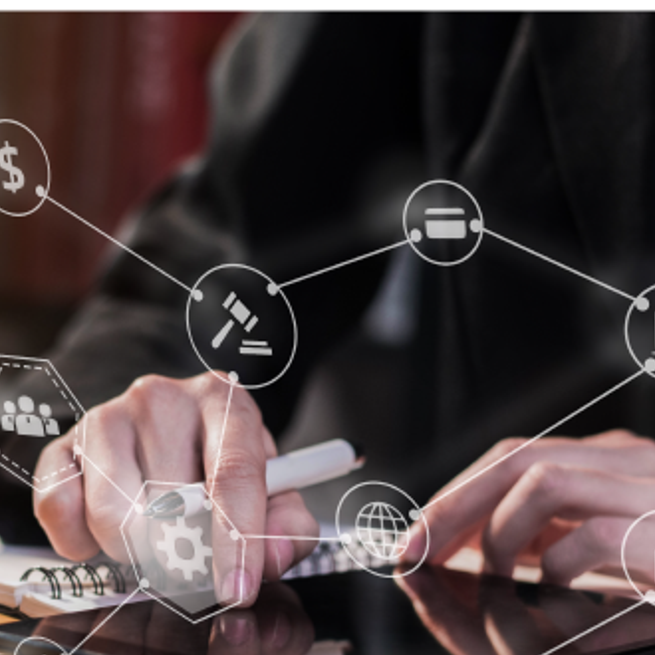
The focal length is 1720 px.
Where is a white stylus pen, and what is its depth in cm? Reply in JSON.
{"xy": [274, 477], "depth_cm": 63.1}
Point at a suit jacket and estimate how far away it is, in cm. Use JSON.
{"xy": [509, 304], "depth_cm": 69.2}
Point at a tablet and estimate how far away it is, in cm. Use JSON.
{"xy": [376, 646], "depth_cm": 57.9}
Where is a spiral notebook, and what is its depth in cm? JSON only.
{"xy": [6, 568], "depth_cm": 65.3}
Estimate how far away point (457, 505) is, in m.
0.647
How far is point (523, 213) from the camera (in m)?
0.686
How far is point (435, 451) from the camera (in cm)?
66.0
